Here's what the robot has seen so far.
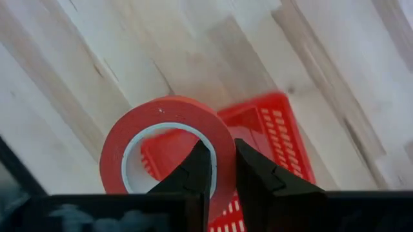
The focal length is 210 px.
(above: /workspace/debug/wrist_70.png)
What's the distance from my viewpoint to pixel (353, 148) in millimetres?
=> 232 mm from the camera.
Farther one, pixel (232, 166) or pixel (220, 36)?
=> That would be pixel (220, 36).
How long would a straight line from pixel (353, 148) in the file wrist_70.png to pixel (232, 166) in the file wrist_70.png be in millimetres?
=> It's about 205 mm.
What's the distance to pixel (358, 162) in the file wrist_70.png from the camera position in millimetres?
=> About 235 mm.
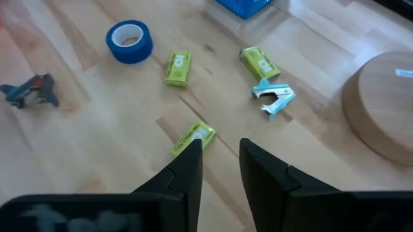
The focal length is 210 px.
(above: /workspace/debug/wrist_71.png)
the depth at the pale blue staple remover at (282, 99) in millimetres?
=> About 257 mm from the camera.
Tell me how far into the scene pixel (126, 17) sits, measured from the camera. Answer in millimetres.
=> Depth: 339 mm.
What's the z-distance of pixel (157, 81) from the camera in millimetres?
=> Roughly 288 mm from the viewpoint.
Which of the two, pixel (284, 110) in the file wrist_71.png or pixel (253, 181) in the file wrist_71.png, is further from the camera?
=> Probably pixel (284, 110) in the file wrist_71.png.
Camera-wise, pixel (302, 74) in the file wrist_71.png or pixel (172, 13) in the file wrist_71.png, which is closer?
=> That's pixel (302, 74) in the file wrist_71.png.
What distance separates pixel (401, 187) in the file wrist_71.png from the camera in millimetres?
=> Estimated at 232 mm.
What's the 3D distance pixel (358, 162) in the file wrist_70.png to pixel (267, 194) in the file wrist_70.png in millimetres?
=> Best guess: 233 mm.
